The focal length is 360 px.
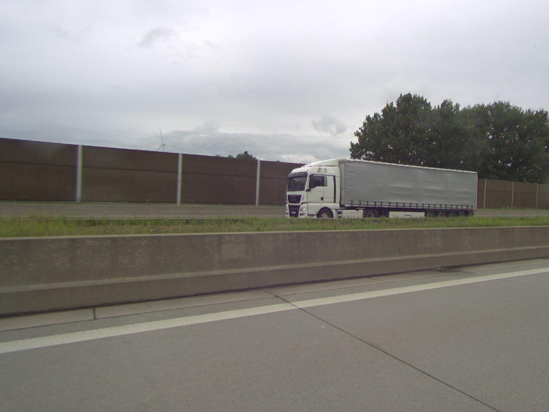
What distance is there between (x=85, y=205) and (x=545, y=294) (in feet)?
72.5

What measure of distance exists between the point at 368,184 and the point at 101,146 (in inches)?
673

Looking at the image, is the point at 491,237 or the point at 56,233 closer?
the point at 56,233

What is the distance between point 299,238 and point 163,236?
2.53 meters

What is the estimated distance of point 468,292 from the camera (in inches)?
236

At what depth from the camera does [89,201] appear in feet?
71.0

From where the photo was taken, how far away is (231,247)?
20.7 ft

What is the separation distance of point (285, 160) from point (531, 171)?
161ft

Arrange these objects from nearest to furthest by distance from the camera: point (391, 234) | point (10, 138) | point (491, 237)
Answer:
point (391, 234) → point (491, 237) → point (10, 138)

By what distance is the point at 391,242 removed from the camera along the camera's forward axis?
812 centimetres

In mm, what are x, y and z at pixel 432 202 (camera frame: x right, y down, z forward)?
(11670, -229, 25740)

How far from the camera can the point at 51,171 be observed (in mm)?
22076

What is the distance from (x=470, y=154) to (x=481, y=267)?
43190 millimetres

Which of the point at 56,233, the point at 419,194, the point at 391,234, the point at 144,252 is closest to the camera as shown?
the point at 56,233

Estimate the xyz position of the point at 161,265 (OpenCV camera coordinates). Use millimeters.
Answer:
(-1780, 899, 5777)

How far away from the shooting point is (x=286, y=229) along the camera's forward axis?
6.86 m

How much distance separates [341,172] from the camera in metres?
21.9

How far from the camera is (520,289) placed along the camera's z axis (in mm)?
6194

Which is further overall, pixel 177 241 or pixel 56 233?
pixel 177 241

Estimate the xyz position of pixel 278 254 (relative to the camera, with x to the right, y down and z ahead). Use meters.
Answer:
(0.09, 0.88, 6.71)

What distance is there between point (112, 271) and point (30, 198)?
2012cm

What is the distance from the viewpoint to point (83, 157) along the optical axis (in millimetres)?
22794
